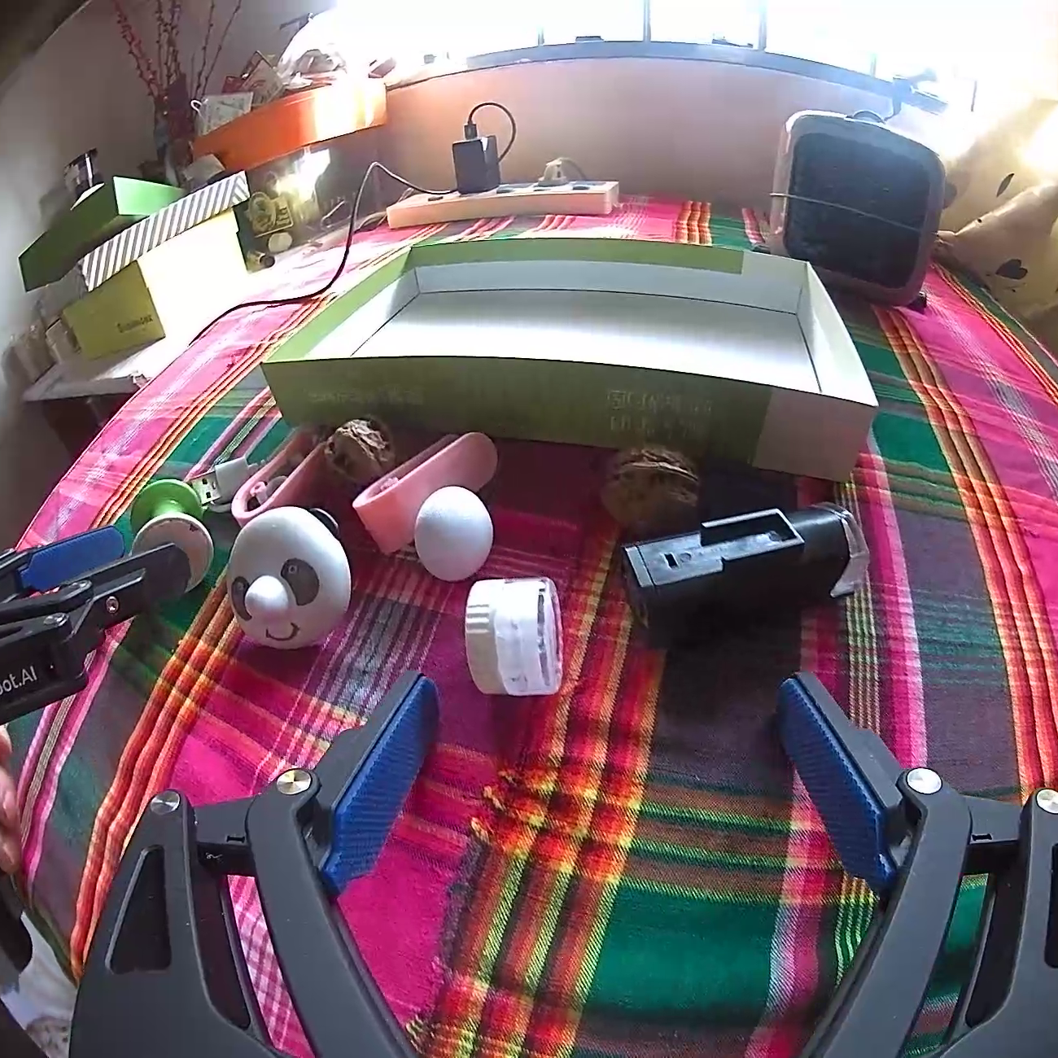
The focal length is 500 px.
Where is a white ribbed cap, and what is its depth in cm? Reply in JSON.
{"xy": [518, 636], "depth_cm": 10.3}
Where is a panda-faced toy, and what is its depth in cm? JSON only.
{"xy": [290, 587], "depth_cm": 11.6}
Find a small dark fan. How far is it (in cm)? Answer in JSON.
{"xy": [859, 204], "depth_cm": 23.7}
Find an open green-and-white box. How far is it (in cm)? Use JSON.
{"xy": [526, 395], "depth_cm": 16.3}
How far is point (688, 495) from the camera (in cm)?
14.0
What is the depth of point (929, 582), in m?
0.140
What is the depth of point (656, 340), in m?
0.227
